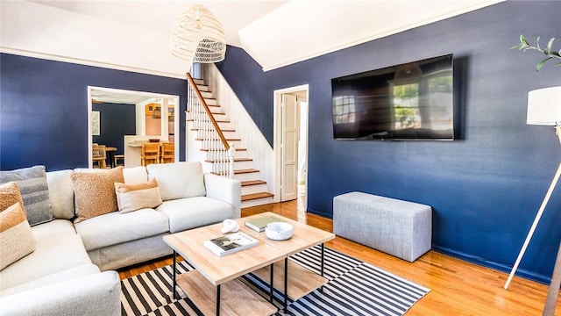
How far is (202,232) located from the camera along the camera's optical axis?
212 centimetres

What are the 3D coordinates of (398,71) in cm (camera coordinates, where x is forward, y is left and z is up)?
(299, -130, 95)

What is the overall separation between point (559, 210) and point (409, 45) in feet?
6.69

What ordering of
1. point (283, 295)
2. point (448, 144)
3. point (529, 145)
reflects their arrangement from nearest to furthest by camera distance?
point (283, 295), point (529, 145), point (448, 144)

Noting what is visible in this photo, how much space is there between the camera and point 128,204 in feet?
8.52

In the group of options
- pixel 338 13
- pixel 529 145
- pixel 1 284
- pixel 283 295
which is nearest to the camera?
pixel 1 284

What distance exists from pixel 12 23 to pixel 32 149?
1.69 metres

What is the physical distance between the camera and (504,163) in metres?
2.44

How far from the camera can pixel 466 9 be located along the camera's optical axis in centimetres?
258

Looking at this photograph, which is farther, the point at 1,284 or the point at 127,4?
the point at 127,4

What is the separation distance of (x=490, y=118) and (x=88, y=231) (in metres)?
3.61

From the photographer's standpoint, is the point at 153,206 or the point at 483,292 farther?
the point at 153,206

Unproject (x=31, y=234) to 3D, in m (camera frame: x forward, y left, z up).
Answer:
(1.74, 1.58, -0.49)

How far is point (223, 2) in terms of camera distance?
137 inches

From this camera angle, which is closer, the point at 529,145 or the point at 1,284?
the point at 1,284

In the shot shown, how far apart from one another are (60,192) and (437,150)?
3659mm

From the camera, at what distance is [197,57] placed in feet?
10.1

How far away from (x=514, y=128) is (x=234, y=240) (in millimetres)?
2552

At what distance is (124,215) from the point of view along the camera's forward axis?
2.50 metres

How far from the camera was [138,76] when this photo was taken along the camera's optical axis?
4887 millimetres

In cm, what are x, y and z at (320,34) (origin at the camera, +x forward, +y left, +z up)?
(372, -54, 168)

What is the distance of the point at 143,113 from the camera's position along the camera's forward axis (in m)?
10.0

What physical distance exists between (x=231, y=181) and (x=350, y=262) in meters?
1.53
